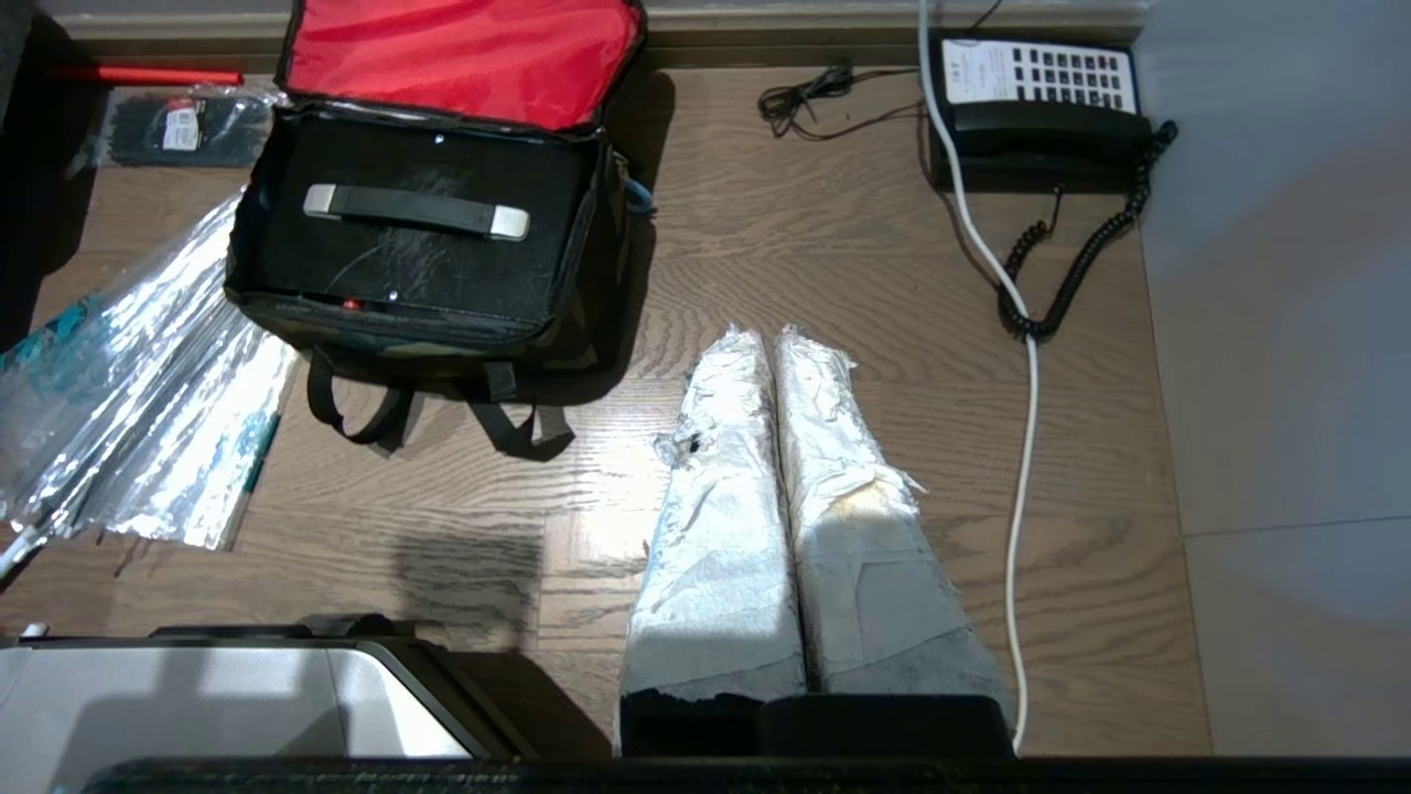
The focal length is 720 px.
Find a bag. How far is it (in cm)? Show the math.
Location: (428, 260)
Opposite edges: (242, 203), (626, 233)
Size in pixels = √((626 − 242)² + (233 − 203)²) = 385 px
Physical size ≈ 33.3 cm
Distance from the camera = focal length × physical size ÷ size in pixels = 720 × 33.3 ÷ 385 = 62.3 cm
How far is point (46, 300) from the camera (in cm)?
77.6
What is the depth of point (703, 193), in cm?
77.7
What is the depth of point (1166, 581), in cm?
66.6
